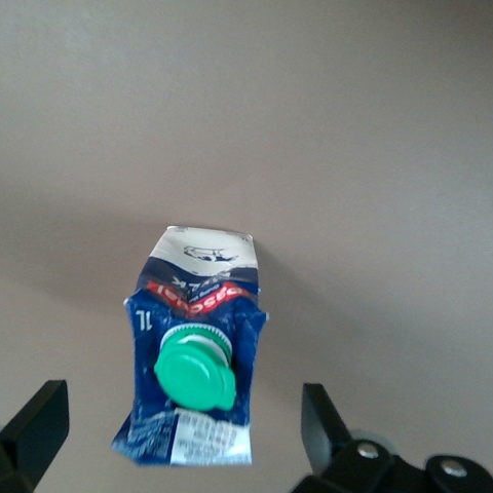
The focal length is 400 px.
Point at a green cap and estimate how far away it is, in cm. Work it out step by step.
Pixel: (195, 375)
Edges: (195, 324), (195, 410)
Apparent size = 410 - 324 = 86 px
Actual size: about 3.6 cm
Depth = focal length * actual size / apparent size = 400 * 3.6 / 86 = 16.7 cm
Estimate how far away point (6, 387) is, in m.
0.393
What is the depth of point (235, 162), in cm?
34.1
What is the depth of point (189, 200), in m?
0.349
